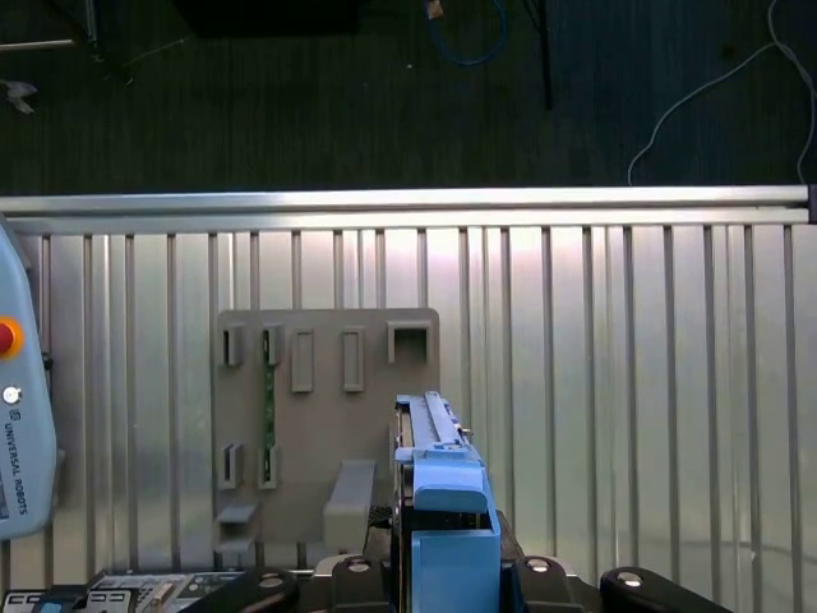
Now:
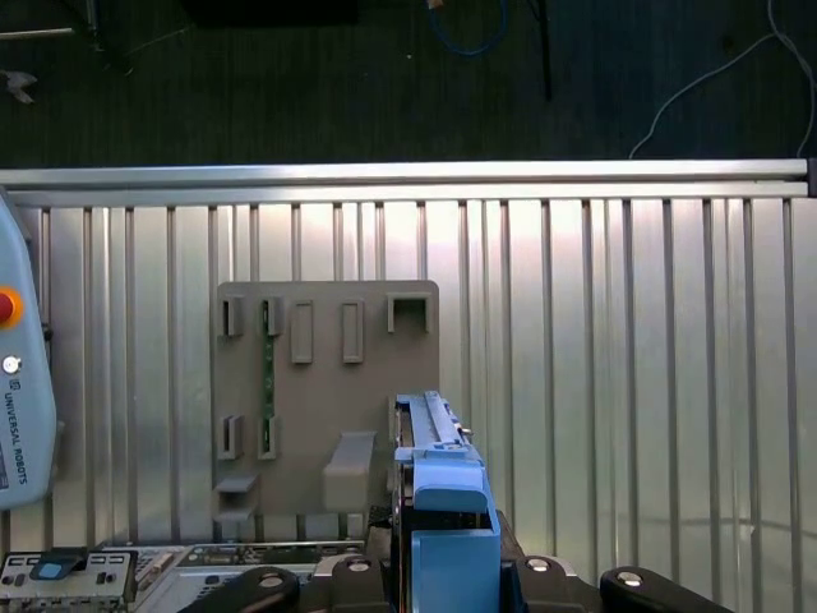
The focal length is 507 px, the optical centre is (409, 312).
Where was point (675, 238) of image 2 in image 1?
[676, 264]
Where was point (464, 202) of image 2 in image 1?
[464, 229]
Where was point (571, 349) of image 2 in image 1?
[571, 376]
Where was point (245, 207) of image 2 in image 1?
[246, 234]
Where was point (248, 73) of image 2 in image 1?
[248, 83]
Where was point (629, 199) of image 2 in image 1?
[630, 226]
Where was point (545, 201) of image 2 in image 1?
[546, 228]
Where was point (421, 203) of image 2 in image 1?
[422, 230]
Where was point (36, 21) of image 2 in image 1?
[36, 31]
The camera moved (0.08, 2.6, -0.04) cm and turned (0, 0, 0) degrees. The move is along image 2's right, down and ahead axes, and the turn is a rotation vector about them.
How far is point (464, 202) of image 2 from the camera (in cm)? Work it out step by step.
In image 1: (464, 229)
Lens distortion: small
With the camera's turn undone = (464, 229) rotated by (0, 0, 0) degrees = (464, 229)
Parallax in y = 229 - 202 = 27 px
Pixels from centre = 229 - 312 = -83 px
Depth = (focal length × move down - pixels from centre × move ahead) / parallax = (507 × 2.6 - (-83) × (-0.04)) / 27 = (1318.2 - 3.32) / 27 = 1314.88 / 27 = 48.7 cm
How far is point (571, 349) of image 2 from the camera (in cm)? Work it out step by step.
In image 1: (571, 376)
Lens distortion: small
With the camera's turn undone = (571, 376) rotated by (0, 0, 0) degrees = (571, 376)
Parallax in y = 376 - 349 = 27 px
Pixels from centre = 376 - 312 = 64 px
Depth = (focal length × move down - pixels from centre × move ahead) / parallax = (507 × 2.6 - 64 × (-0.04)) / 27 = (1318.2 - (-2.56)) / 27 = 1320.76 / 27 = 48.9 cm
